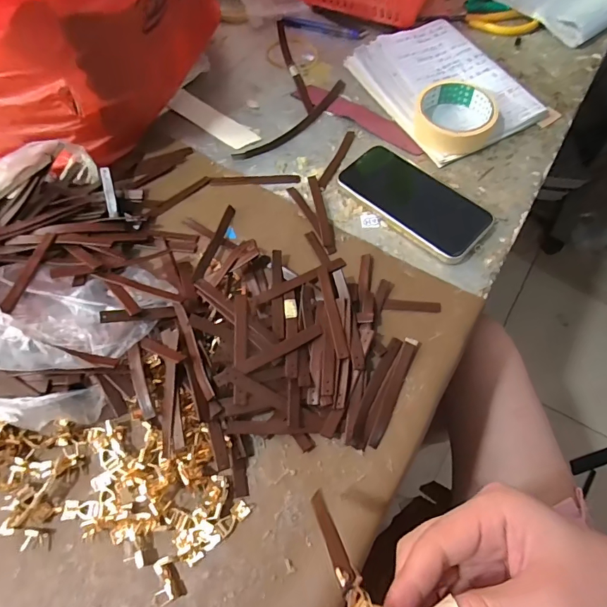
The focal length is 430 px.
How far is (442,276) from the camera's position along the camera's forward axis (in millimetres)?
402

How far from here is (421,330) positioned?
37.0cm

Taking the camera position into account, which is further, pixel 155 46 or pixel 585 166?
pixel 585 166

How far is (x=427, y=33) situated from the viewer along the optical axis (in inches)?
22.22

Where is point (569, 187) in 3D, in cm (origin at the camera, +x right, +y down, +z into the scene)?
(79.6, -34.6, 121.5)

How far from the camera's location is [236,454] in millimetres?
330

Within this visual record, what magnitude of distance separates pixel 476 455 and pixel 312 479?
0.282 meters

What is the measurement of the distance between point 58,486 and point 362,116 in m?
0.475

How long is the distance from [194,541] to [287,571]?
0.223ft

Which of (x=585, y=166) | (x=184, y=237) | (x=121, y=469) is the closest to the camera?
(x=121, y=469)

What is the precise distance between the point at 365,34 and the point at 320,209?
0.320 m

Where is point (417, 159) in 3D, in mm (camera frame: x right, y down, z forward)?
(128, -161, 471)

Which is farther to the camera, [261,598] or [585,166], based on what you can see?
[585,166]

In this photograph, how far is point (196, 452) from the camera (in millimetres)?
326

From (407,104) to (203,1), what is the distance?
259mm

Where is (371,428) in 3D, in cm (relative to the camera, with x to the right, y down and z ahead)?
(5.4, 9.8, 33.1)

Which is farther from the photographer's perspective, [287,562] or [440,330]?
[440,330]

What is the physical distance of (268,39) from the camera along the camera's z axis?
1.955 ft

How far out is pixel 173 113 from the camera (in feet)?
1.736

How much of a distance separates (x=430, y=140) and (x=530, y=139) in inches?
4.87

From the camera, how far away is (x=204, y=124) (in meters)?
0.520

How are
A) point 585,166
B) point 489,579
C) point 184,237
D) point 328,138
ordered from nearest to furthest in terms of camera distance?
point 489,579, point 184,237, point 328,138, point 585,166

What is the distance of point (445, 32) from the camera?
0.556 meters
